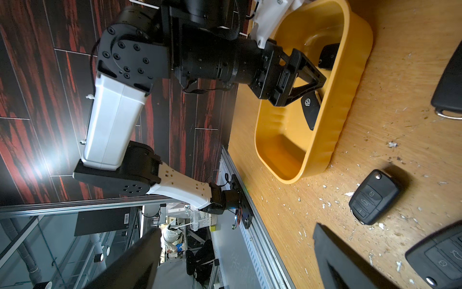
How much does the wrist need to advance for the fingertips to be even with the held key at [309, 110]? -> Around 20.6 centimetres
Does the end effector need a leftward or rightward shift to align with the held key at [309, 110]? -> Right
